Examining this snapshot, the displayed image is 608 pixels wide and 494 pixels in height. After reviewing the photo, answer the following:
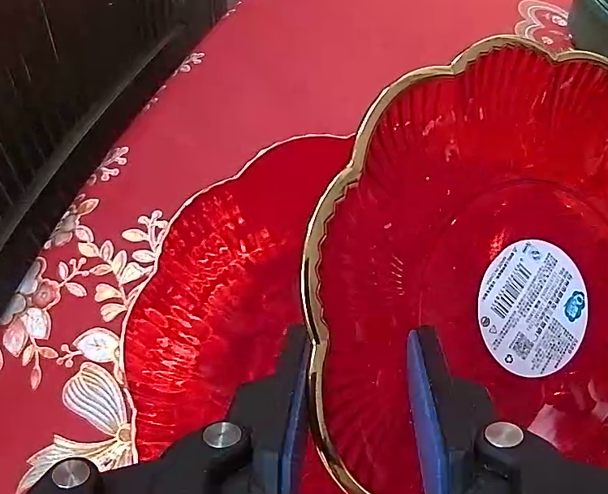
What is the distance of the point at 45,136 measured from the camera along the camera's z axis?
48.7 centimetres

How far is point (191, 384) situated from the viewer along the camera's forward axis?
7.05 inches

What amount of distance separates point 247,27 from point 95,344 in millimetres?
235

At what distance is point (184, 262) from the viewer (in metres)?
0.188

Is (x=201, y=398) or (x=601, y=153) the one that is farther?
(x=201, y=398)

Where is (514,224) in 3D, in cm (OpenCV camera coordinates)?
(6.4, -0.6, 14.3)

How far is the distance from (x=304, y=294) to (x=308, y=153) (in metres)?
0.114

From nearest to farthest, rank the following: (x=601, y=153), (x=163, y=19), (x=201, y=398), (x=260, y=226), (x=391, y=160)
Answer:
(x=391, y=160) → (x=601, y=153) → (x=201, y=398) → (x=260, y=226) → (x=163, y=19)

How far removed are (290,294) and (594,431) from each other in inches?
5.08

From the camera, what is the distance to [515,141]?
0.141m

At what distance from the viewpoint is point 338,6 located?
13.69 inches

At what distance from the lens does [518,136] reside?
5.53 inches

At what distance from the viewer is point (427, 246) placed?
0.437 ft

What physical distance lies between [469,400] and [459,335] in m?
0.048

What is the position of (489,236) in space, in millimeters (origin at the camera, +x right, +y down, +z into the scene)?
(55, -3, 140)

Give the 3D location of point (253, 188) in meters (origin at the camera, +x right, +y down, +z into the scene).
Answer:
(-0.020, -0.023, 0.200)

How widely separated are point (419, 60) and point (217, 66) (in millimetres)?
136

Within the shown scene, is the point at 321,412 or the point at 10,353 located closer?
the point at 321,412

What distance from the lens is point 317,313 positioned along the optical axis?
0.104m

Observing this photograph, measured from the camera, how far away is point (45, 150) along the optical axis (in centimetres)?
49.6

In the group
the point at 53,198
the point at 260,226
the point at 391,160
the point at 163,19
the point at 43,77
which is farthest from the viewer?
the point at 163,19

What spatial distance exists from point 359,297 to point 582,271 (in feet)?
0.270

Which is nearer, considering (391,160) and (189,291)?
(391,160)
